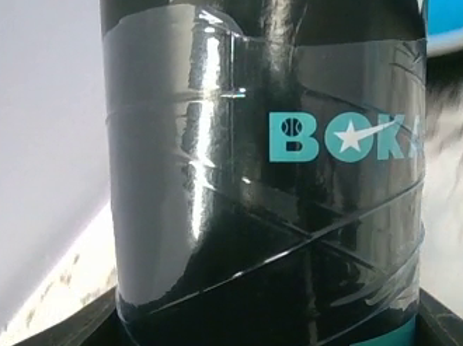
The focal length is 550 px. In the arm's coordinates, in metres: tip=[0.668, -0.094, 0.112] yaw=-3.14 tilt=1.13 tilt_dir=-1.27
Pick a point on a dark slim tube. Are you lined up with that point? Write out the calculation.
Dark slim tube: pixel (267, 55)
Spot straight below the gripper: (273, 295)
Gap right in the picture ≈ 0.038 m
Gap up in the picture ≈ 0.035 m
Picture right, in the arm's axes = (cos(yaw), sin(yaw)) = (cos(-3.14), sin(-3.14)) = (-1.000, -0.002)
Picture up, in the arm's axes = (-sin(yaw), cos(yaw)) = (0.002, -1.000)
Move = gap right × picture right + gap up × picture up = 0.038 × (-1.000, -0.002) + 0.035 × (0.002, -1.000) = (-0.038, -0.035) m
Target = tip + move = (0.668, -0.094) + (-0.038, -0.035) = (0.630, -0.129) m
Distance to move = √((-0.038)² + (-0.035)²) = 0.052 m
Lined up (within 0.02 m)? 0.052 ≥ 0.02, so no
